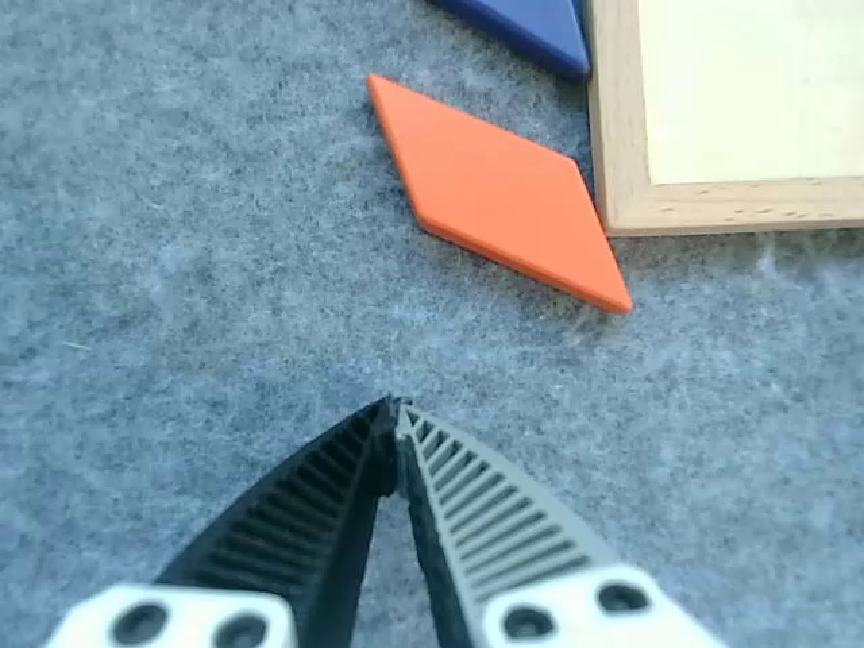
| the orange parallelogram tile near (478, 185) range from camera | 12.6 centimeters |
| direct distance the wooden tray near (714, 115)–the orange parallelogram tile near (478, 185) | 5.6 centimeters |
